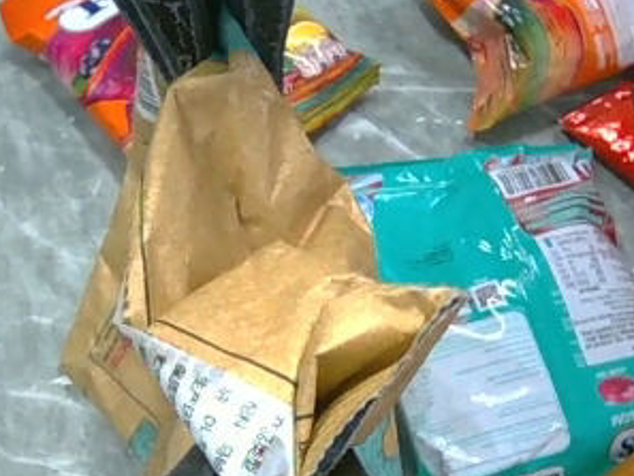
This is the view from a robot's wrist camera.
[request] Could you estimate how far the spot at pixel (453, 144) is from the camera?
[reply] 430 millimeters
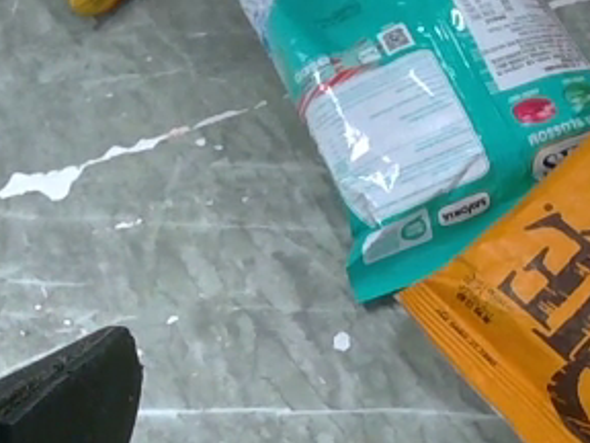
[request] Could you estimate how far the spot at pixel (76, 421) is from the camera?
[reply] 122 millimeters
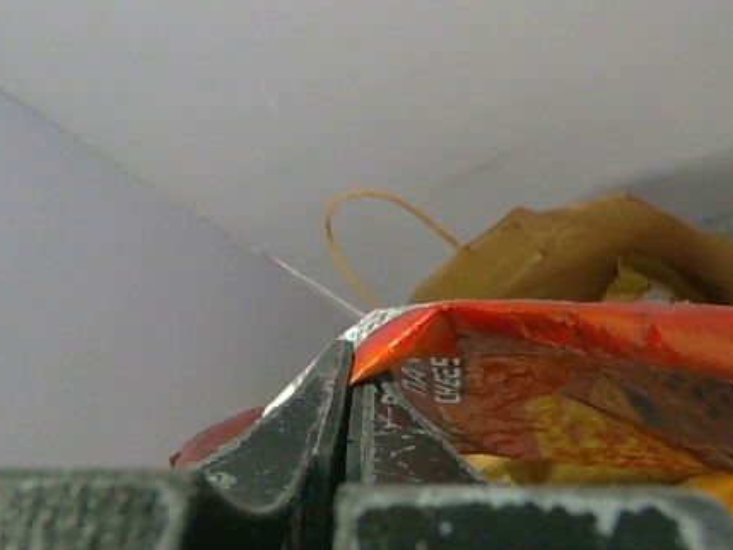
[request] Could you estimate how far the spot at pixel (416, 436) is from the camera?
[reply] 90 millimeters
